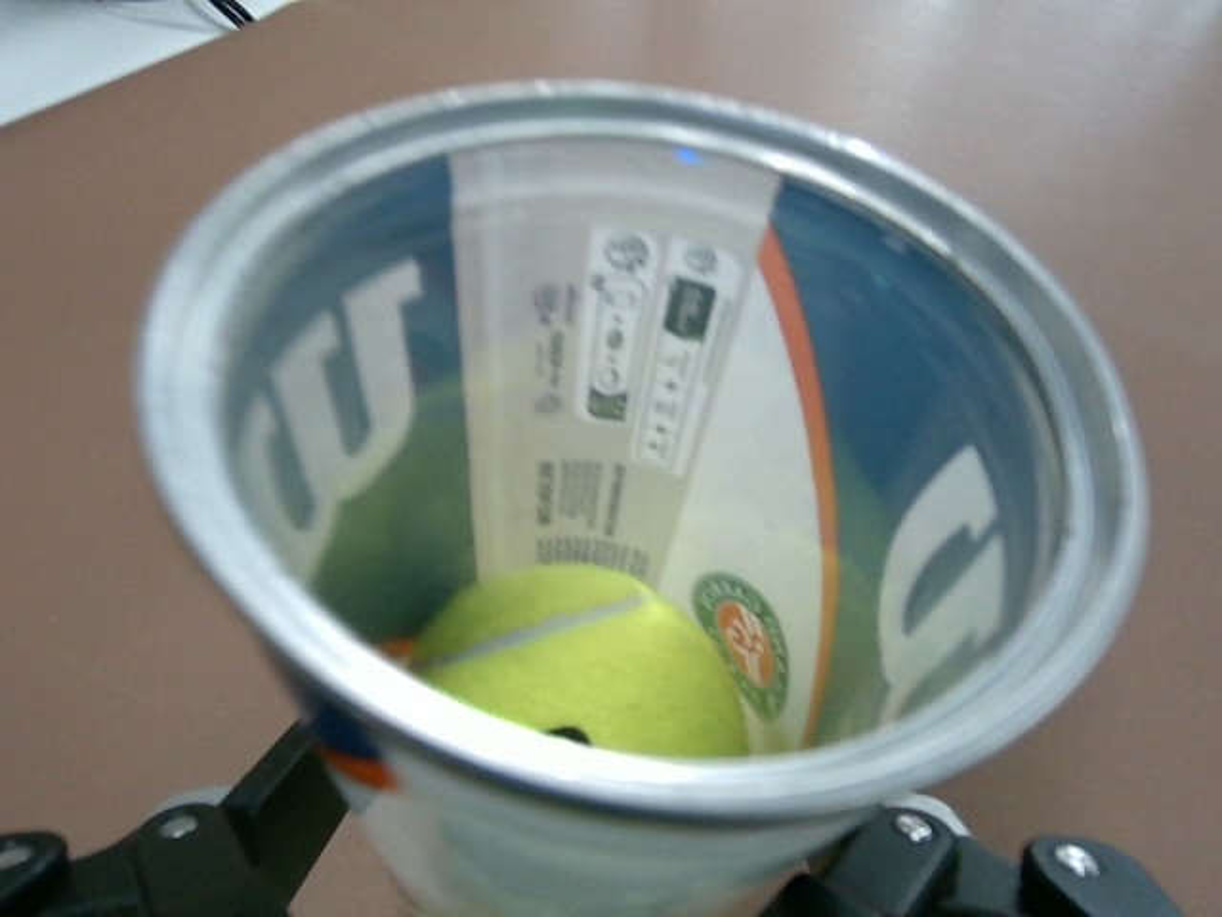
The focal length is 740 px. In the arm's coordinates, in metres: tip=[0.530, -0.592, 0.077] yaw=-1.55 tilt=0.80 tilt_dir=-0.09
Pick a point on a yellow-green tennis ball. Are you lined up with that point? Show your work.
Yellow-green tennis ball: pixel (583, 660)
Spot straight below the gripper: (557, 837)
Offset right in the picture ≈ 0.002 m
Offset up in the picture ≈ 0.024 m
Picture right, in the arm's axes = (cos(yaw), sin(yaw)) = (cos(-1.55), sin(-1.55)) = (0.021, -1.000)
Picture up, in the arm's axes = (-sin(yaw), cos(yaw)) = (1.000, 0.021)
Move = offset right · picture right + offset up · picture up = 0.002 · (0.021, -1.000) + 0.024 · (1.000, 0.021) = (0.024, -0.001) m
Target = tip + move = (0.530, -0.592) + (0.024, -0.001) = (0.554, -0.593) m
Distance to move = √(0.024² + (-0.001)²) = 0.024 m
Lined up (within 0.02 m)? 0.024 ≥ 0.02, so no
